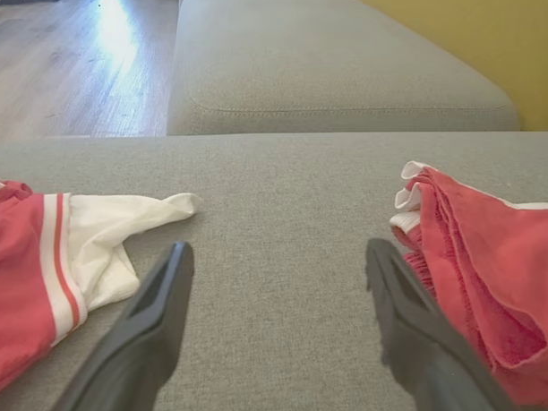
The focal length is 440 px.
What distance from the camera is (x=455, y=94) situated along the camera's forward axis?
692 millimetres

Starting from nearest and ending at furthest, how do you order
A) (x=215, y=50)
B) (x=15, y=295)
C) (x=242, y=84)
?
(x=15, y=295) < (x=242, y=84) < (x=215, y=50)

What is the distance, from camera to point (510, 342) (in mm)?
180

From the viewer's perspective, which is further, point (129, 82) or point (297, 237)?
point (129, 82)

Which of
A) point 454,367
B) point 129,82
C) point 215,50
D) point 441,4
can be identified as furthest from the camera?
point 129,82

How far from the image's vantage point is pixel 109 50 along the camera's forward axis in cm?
201.0

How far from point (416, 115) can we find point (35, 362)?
1.958ft

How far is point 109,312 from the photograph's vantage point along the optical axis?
0.807 feet

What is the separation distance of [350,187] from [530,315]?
0.200 metres

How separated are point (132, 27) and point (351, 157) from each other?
2.315m

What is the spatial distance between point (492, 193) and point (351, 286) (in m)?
0.173

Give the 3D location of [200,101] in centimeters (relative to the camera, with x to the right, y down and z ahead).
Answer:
(-10.7, -15.1, 64.1)

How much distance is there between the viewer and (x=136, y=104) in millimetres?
1496

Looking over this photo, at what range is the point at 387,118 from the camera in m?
0.654

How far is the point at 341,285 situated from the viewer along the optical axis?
0.885 ft

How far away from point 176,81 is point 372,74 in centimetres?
32.1

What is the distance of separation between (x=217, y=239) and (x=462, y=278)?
0.531ft

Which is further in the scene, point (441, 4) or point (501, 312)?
point (441, 4)

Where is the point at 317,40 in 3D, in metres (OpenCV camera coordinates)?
(0.081, -0.305, 0.813)

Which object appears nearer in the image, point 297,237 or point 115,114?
point 297,237

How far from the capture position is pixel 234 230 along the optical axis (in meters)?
0.311

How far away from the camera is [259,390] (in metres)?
0.213

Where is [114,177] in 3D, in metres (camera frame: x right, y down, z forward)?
(-0.137, -0.024, 0.376)
